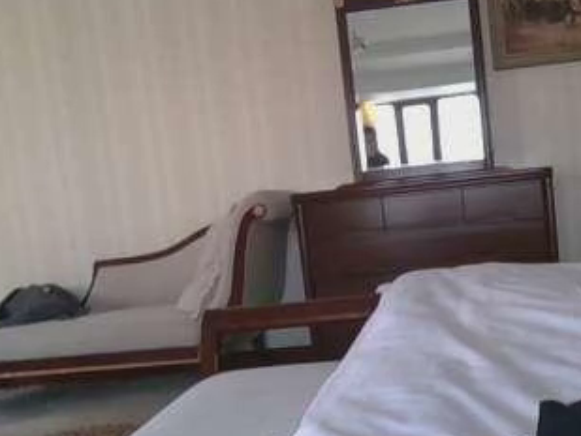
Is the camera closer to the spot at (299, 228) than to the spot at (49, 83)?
Yes.
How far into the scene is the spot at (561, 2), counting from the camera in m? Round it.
3.6 m.
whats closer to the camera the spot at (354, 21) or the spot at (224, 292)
The spot at (224, 292).
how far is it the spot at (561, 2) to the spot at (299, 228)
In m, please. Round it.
1.7 m.
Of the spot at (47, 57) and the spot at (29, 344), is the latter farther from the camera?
No.
